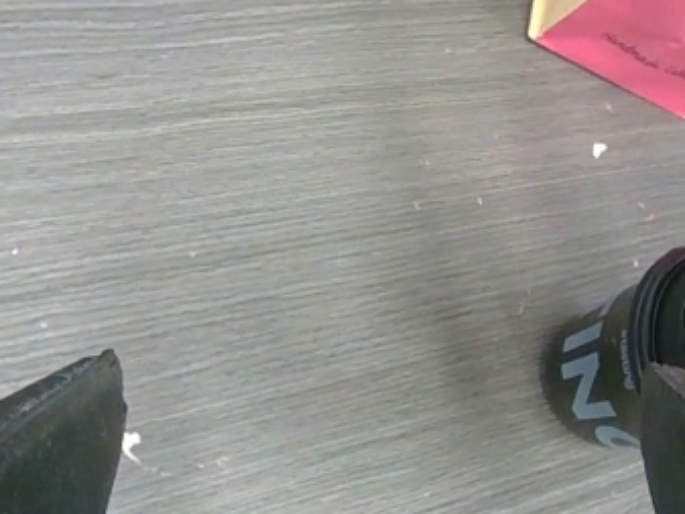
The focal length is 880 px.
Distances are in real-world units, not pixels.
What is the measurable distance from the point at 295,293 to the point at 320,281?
0.042 ft

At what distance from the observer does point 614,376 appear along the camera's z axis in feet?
1.12

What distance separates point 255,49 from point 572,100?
6.77 inches

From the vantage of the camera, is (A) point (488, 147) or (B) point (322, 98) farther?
(A) point (488, 147)

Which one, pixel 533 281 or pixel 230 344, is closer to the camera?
pixel 230 344

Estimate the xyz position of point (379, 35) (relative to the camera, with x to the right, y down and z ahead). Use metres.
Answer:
(0.018, -0.107, 0.427)

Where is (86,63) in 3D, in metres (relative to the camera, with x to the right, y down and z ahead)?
(-0.105, -0.079, 0.371)

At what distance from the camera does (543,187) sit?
441 mm

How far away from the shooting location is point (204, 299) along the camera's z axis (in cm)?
36.4

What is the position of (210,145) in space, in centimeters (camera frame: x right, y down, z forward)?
(-5.6, -4.8, 38.2)

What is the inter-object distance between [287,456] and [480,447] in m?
0.09

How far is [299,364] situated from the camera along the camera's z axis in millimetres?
372

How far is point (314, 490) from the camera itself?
0.36 m

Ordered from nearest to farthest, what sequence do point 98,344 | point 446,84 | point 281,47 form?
point 98,344 → point 281,47 → point 446,84

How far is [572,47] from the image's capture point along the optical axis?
0.46 m

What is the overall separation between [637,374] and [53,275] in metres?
0.23

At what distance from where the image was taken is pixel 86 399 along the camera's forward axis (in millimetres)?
134

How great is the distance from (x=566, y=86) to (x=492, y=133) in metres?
0.06

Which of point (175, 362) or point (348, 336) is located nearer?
point (175, 362)

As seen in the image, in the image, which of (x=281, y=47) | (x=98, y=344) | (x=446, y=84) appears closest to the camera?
(x=98, y=344)

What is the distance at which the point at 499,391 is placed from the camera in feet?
1.32

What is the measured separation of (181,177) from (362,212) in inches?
3.23

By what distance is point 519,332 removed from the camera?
415 millimetres
